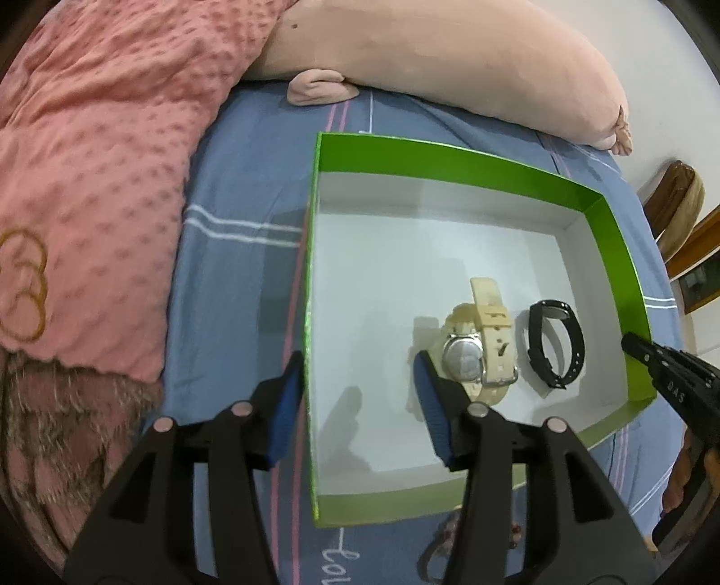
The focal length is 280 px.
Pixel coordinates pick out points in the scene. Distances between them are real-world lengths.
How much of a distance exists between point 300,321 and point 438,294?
102mm

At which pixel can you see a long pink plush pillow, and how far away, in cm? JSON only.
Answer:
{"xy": [450, 59], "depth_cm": 22.8}

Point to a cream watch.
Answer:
[477, 342]

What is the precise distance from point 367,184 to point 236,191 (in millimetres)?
115

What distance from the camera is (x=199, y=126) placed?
0.666 feet

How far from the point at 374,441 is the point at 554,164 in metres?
0.43

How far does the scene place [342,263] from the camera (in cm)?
20.1

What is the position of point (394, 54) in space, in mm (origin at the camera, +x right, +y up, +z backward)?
(41, 270, -234)

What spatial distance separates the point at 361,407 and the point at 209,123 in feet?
0.99

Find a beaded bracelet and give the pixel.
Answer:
(450, 540)

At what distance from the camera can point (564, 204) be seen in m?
0.21

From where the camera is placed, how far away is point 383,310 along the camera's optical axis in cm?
19.1

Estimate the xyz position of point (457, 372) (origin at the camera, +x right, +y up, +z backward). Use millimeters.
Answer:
(59, -51, -155)

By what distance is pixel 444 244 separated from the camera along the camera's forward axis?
8.64 inches

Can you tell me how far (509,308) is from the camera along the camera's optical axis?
20.6 centimetres

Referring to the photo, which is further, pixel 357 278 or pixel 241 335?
pixel 357 278

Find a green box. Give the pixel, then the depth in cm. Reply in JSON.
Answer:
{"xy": [450, 158], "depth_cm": 17.3}

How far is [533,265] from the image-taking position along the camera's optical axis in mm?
226

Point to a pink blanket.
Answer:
(90, 158)

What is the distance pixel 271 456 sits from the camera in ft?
0.21

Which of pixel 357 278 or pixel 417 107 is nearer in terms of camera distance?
pixel 357 278

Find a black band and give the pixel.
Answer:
[556,347]

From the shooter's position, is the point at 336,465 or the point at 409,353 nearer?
the point at 336,465
